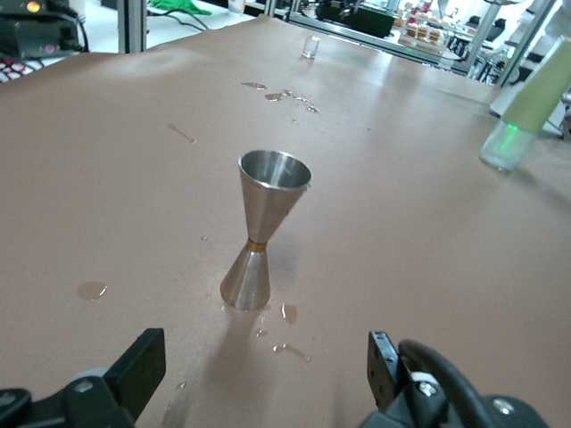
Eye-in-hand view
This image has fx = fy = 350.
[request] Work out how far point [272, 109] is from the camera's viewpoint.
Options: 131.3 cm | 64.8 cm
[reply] 64.8 cm
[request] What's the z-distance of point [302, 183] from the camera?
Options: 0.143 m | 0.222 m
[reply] 0.222 m
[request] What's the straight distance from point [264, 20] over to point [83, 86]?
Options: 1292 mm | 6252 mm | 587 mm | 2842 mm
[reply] 1292 mm
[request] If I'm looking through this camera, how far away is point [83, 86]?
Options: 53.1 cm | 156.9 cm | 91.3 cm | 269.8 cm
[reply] 53.1 cm
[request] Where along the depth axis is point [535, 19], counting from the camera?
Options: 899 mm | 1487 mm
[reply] 1487 mm
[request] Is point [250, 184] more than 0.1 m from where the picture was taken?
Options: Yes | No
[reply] Yes
